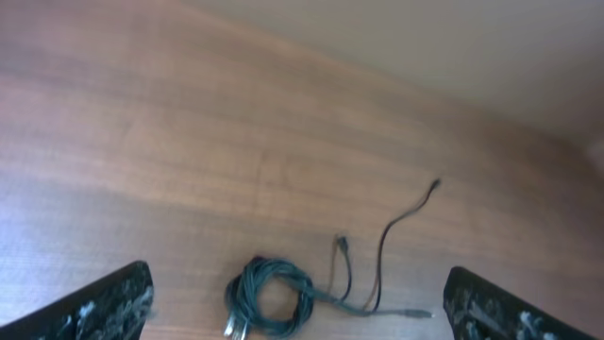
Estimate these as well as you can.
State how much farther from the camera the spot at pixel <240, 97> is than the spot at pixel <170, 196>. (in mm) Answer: Approximately 119 mm.
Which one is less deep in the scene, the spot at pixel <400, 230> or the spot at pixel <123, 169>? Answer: the spot at pixel <123, 169>
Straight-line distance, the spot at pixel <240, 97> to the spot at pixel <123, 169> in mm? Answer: About 193 mm apart.
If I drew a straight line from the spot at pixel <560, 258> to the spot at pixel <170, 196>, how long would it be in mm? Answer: About 662 mm.
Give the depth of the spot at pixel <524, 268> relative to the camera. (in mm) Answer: The depth is 497 mm.
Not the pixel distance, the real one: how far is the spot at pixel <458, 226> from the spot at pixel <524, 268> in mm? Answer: It comes to 134 mm.
